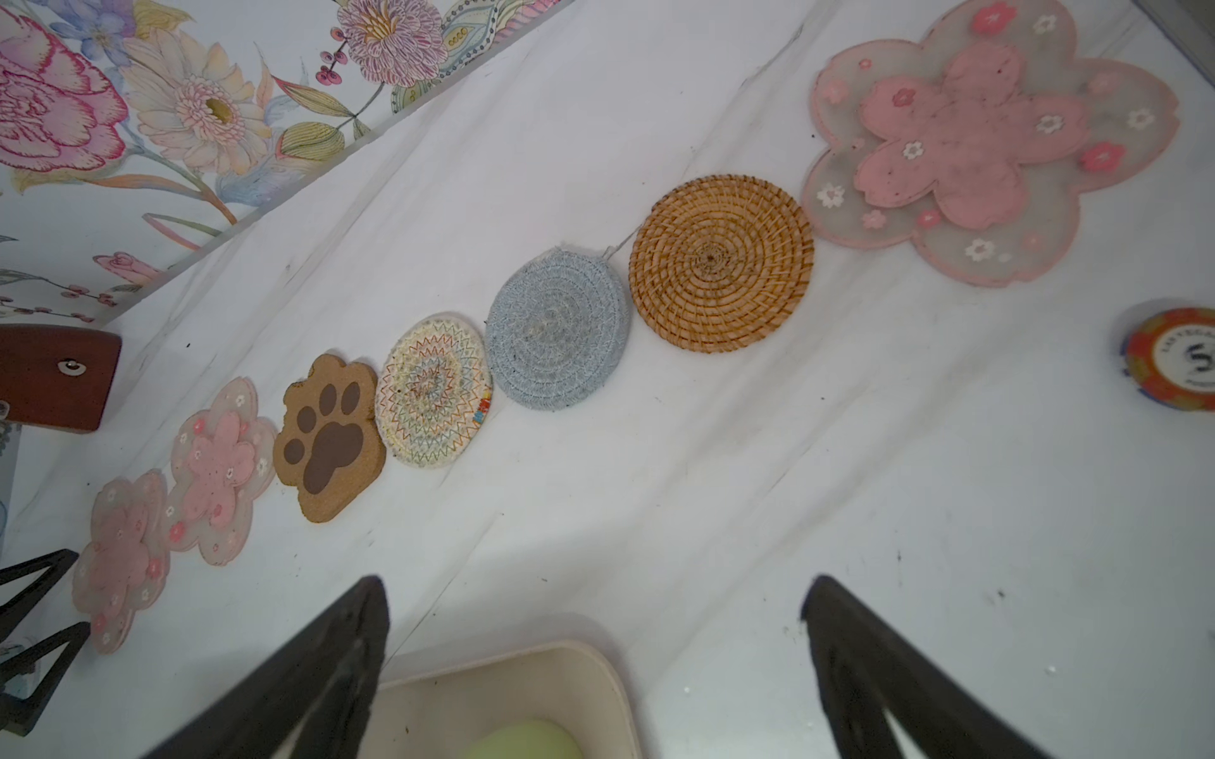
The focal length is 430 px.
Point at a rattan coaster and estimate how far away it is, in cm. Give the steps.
Location: (723, 251)
Endpoints: (630, 263), (812, 263)
Apparent span = 812 - 630 = 182 px
True span ≈ 10.6 cm
Distance = focal length × true span / apparent span = 430 × 10.6 / 182 = 25.0 cm
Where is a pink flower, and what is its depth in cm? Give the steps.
Location: (394, 30)
Endpoints: (348, 43), (444, 43)
Apparent span = 444 - 348 = 96 px
True span ≈ 8.4 cm
Distance = focal length × true span / apparent span = 430 × 8.4 / 96 = 37.6 cm
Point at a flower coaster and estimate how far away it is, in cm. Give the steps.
Location: (972, 128)
Endpoints: (849, 49), (1078, 225)
Apparent span = √((1078 - 849)² + (225 - 49)²) = 289 px
True span ≈ 14.8 cm
Distance = focal length × true span / apparent span = 430 × 14.8 / 289 = 22.0 cm
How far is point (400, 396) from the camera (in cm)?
32.6
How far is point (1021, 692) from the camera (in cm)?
17.7
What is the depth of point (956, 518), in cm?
19.6
